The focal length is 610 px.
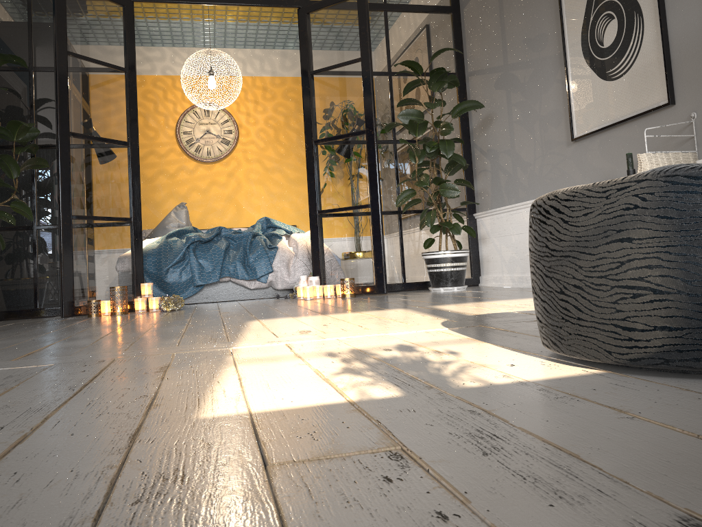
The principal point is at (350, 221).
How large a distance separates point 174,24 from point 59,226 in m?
3.46

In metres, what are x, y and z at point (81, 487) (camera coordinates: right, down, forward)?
(-0.28, 0.28, 0.63)

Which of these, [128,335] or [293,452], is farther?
[128,335]

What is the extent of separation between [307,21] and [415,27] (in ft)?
3.02

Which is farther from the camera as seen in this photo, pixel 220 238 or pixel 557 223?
pixel 220 238

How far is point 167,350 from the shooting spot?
1.79 meters

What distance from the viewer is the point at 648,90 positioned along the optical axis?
301cm

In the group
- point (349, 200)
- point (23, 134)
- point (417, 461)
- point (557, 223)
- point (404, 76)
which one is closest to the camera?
point (417, 461)

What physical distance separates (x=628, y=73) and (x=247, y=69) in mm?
5179

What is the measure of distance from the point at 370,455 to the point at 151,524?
9.9 inches

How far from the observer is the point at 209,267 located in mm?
4905

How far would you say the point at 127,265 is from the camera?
4.32 meters

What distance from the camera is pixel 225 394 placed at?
108 cm

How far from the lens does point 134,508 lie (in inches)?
22.2

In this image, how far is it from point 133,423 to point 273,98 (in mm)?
6843

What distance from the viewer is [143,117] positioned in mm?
7103

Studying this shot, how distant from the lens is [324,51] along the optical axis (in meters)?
4.74

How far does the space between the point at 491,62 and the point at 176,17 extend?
354 centimetres

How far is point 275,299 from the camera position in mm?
4853

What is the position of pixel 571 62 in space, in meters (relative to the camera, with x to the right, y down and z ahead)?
(1.32, -0.95, 3.63)

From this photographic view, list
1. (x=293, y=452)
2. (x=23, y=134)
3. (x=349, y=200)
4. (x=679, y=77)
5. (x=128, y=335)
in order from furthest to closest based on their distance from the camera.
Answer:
(x=349, y=200) > (x=23, y=134) > (x=679, y=77) > (x=128, y=335) > (x=293, y=452)

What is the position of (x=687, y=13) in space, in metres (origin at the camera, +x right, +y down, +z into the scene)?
(1.54, -0.96, 2.79)

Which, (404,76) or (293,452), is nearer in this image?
(293,452)
